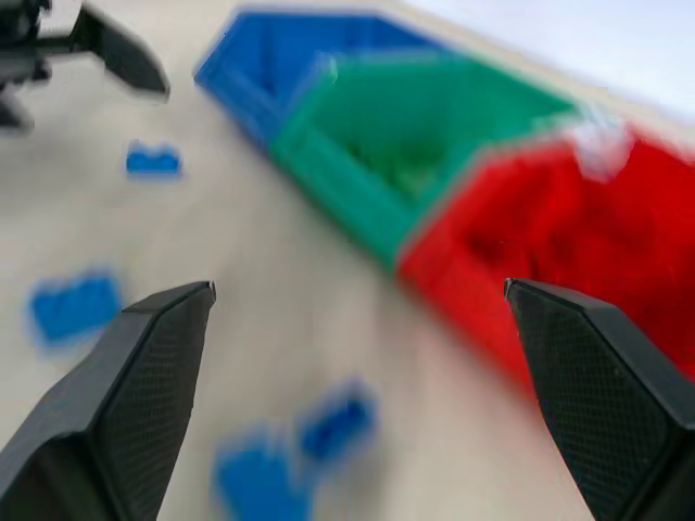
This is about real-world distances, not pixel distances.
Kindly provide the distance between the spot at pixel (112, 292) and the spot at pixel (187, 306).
About 118 mm, straight-line.
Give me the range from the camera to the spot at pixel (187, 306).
Close to 85 mm.
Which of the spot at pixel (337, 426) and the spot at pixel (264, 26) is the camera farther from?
It's the spot at pixel (264, 26).
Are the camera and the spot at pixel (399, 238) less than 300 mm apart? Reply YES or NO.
YES
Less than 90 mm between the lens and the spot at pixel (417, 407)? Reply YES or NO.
NO
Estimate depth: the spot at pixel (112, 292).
Depth: 182 mm.
